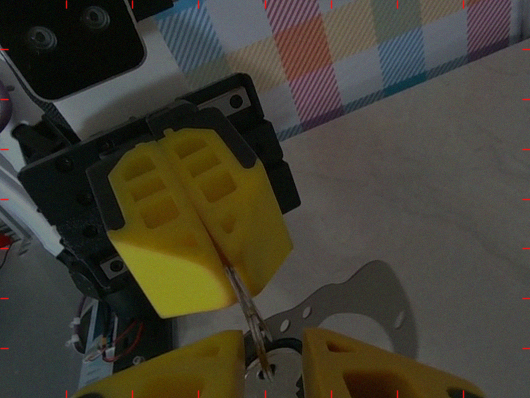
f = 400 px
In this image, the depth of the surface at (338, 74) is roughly 0.73 meters.
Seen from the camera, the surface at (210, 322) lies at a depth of 0.46 meters.
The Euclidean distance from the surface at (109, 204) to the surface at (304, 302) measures 0.35 meters.
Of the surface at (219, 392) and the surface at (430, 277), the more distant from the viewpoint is the surface at (430, 277).
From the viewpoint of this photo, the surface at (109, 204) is 0.12 meters away.
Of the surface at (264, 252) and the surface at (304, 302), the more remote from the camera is the surface at (304, 302).
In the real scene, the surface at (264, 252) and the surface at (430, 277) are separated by 0.35 meters, point to point.
